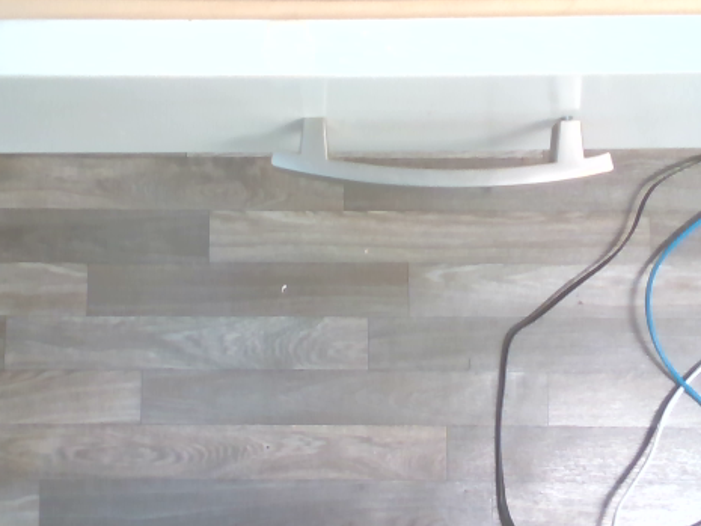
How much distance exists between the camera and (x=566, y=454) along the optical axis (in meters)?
1.12

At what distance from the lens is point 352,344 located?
3.695 ft

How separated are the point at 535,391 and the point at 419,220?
0.25 metres

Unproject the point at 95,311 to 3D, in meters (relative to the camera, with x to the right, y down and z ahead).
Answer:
(-0.315, 0.060, 1.118)

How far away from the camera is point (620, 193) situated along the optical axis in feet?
3.77

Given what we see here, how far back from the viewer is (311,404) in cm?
111.9

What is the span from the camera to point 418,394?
1124 millimetres

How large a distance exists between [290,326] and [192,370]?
0.433 feet

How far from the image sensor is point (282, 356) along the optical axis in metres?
1.12

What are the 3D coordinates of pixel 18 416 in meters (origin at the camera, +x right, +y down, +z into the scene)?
(-0.406, 0.188, 1.110)

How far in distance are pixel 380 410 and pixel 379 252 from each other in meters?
0.20

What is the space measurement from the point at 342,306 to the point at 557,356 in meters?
0.27

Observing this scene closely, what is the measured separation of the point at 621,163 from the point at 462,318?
0.28 metres

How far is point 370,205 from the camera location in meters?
1.14

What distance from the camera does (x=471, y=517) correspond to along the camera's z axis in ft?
3.66

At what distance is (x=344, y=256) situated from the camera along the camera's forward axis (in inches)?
44.60

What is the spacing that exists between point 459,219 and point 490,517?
365mm

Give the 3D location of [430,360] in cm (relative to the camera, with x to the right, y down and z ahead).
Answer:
(9.8, 12.1, 112.8)
